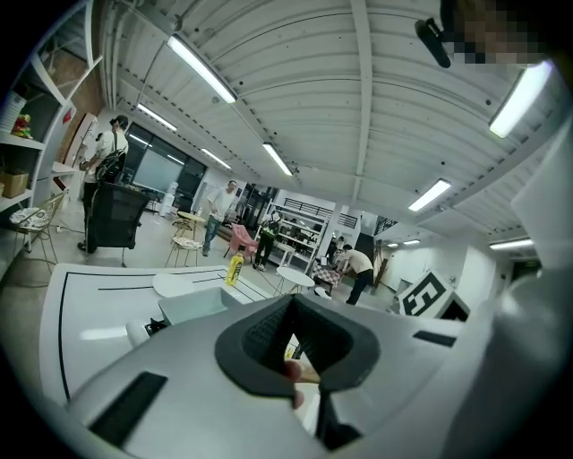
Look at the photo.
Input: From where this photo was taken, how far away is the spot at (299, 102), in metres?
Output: 1.536 metres.
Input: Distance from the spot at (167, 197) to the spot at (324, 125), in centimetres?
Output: 526.0 centimetres.
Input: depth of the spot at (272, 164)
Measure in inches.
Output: 149.6 inches.
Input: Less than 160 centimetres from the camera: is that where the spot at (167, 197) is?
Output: No.
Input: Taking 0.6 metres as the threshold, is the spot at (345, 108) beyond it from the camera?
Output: Yes.
